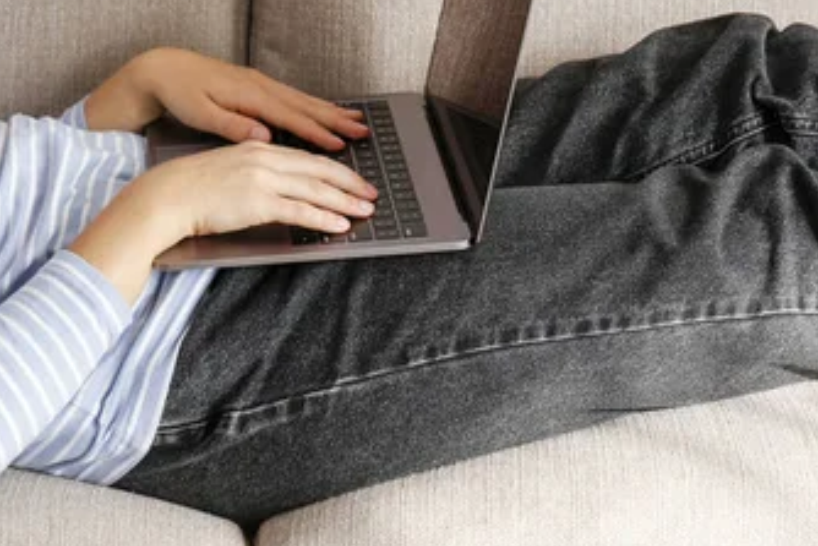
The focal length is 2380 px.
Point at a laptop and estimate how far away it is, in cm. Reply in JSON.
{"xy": [407, 123], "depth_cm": 170.4}
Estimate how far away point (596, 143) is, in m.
1.684
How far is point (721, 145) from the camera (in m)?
1.648
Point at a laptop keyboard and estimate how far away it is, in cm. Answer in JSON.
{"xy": [375, 172], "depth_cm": 164.2}
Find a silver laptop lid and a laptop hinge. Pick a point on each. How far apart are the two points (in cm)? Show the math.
Silver laptop lid: pixel (483, 30), depth ~ 157.9 cm
Laptop hinge: pixel (454, 162), depth ~ 164.8 cm
Offset across the image ~ 9.1 cm
Depth offset = 164.8 - 157.9 = 6.9 cm
Total distance = sqrt(offset across the image**2 + depth offset**2) = sqrt(9.1**2 + 6.9**2) = 11.4 cm
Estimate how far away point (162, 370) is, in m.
1.540
